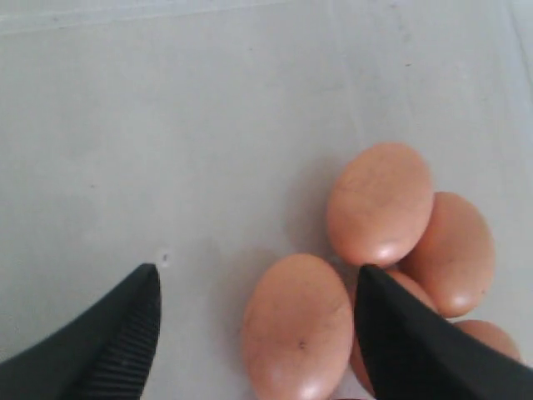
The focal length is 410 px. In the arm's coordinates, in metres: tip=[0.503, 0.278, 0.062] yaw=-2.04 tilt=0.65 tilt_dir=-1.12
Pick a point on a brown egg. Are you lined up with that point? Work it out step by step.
Brown egg: at (380, 204)
Going straight down, the gripper lands at: (199, 274)
Error right in the picture ≈ 0.060 m
Error up in the picture ≈ 0.030 m
Picture right, in the arm's axes = (cos(yaw), sin(yaw)) = (cos(-2.04), sin(-2.04)) = (-0.452, -0.892)
Picture up, in the arm's axes = (-sin(yaw), cos(yaw)) = (0.892, -0.452)
Move = error right * picture right + error up * picture up = 0.060 * (-0.452, -0.892) + 0.030 * (0.892, -0.452) = (0.000, -0.067) m
Target = tip + move = (0.503, 0.278) + (0.000, -0.067) = (0.503, 0.211) m
Length of the move = sqrt(0.000^2 + (-0.067)^2) = 0.067 m
Lined up (within 0.02 m)? 0.067 >= 0.02, so no
